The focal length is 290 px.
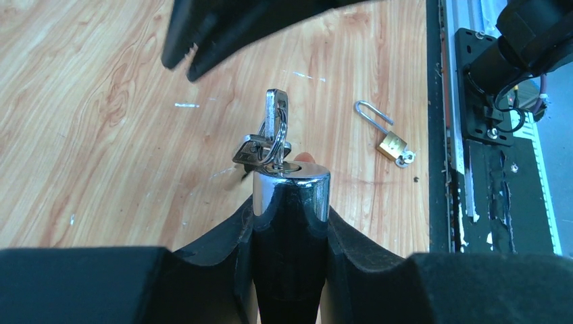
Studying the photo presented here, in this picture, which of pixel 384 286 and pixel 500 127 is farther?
pixel 500 127

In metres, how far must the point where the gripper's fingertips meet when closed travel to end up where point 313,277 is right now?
0.061

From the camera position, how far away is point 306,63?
1.253 ft

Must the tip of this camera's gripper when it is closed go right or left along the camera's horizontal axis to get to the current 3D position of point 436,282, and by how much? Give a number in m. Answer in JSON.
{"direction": "right", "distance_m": 0.017}

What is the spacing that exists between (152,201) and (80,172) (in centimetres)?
7.5

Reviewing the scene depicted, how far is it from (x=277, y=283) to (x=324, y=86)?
31.8cm

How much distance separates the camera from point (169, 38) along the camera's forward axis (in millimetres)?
125

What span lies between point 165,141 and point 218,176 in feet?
0.225

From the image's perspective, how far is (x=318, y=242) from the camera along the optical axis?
0.090 meters

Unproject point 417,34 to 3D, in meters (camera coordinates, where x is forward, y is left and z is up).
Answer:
(0.445, -0.194, 0.201)

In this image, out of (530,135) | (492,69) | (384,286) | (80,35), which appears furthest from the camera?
(530,135)

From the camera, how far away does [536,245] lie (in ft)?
1.102

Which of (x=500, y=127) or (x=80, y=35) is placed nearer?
(x=80, y=35)

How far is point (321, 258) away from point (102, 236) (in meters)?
0.252

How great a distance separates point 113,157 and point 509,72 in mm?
472

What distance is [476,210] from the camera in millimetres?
344

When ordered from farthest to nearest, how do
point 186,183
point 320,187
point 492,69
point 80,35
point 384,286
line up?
point 492,69
point 80,35
point 186,183
point 320,187
point 384,286

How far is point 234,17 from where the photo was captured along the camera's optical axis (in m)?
0.107

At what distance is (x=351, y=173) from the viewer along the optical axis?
0.332 metres

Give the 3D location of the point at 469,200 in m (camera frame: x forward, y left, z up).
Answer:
(0.347, -0.214, -0.043)

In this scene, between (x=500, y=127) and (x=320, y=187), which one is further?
(x=500, y=127)

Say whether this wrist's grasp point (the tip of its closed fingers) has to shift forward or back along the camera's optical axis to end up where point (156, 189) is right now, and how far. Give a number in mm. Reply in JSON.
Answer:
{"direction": "forward", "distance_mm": 137}

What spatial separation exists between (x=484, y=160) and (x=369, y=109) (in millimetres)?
163

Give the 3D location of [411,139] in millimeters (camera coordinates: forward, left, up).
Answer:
(365, -150, 32)

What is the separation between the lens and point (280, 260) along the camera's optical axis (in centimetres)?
8.8

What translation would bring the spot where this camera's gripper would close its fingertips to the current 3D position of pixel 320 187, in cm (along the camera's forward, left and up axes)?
(-6.3, -0.9, 1.2)

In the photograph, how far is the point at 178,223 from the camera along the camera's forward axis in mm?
278
